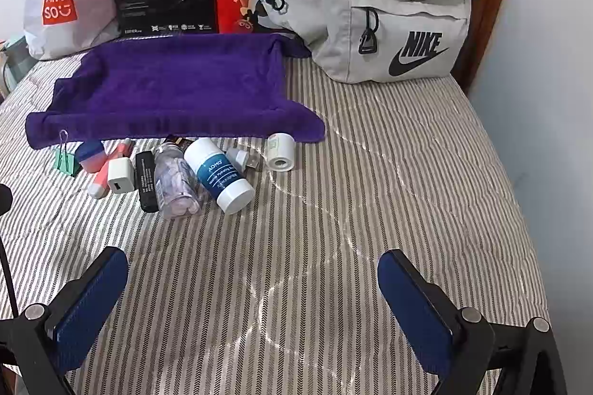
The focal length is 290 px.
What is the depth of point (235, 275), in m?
0.241
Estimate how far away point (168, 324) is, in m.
0.212
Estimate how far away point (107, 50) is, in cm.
45.7
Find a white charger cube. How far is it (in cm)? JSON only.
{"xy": [120, 176], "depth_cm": 28.2}
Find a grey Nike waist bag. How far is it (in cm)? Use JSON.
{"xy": [381, 22], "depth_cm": 34.4}
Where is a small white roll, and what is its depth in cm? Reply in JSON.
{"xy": [280, 152], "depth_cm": 30.0}
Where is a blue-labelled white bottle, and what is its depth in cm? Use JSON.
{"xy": [219, 177], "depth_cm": 26.8}
